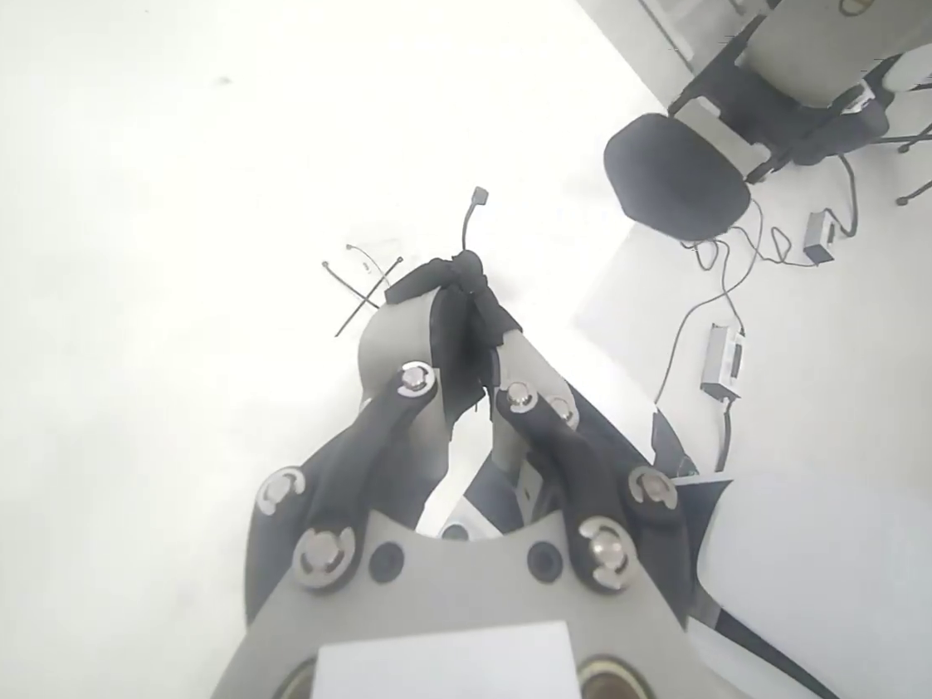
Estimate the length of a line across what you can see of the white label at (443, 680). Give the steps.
Real span ~ 3.3 cm
Edge pixels: (315, 680), (577, 680)
Apparent span = 577 - 315 = 262 px
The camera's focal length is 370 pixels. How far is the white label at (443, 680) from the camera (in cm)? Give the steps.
Distance = focal length * real span / apparent span = 370 * 3.3 / 262 = 4.7 cm
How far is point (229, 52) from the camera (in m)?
0.343
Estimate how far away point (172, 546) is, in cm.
26.2
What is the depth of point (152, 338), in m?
0.280
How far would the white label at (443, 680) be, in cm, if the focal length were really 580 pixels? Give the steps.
Distance = focal length * real span / apparent span = 580 * 3.3 / 262 = 7.3 cm
